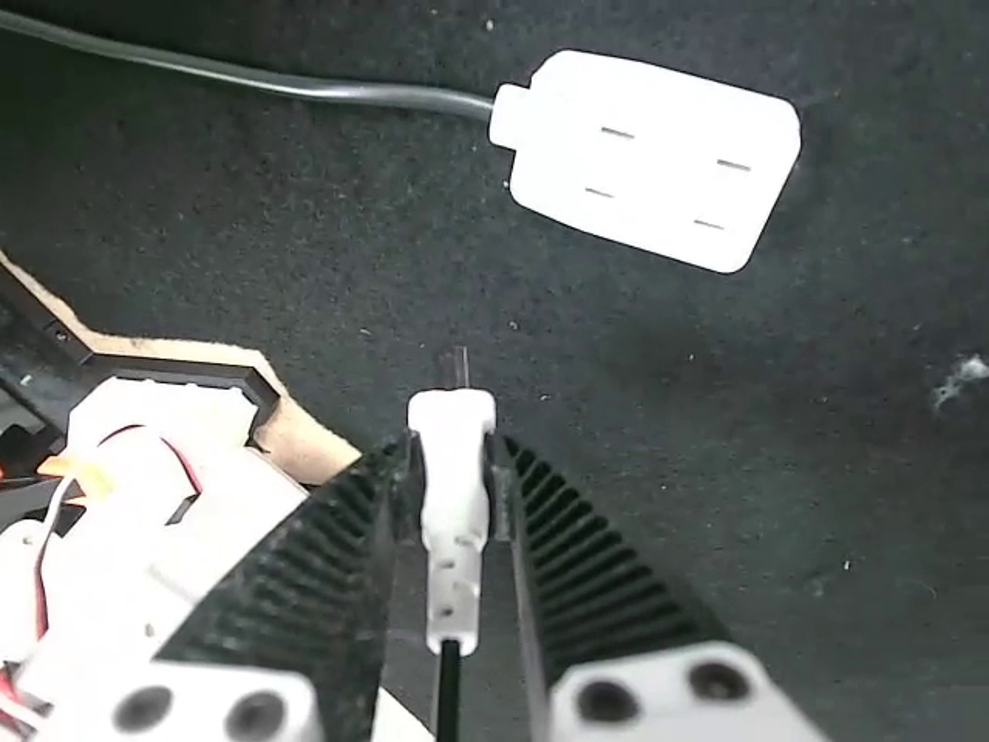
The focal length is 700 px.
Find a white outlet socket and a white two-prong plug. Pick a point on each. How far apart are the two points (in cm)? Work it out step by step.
White outlet socket: at (649, 155), depth ≈ 13.6 cm
White two-prong plug: at (452, 501), depth ≈ 12.9 cm
Gap across the image ≈ 7.6 cm
Depth gap = 13.6 − 12.9 = 0.7 cm
Total distance = √(gap across the image² + depth gap²) = √(7.6² + 0.7²) = 7.6 cm
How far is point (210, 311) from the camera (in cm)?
20.2
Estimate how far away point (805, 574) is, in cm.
21.0
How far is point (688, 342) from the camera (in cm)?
17.4
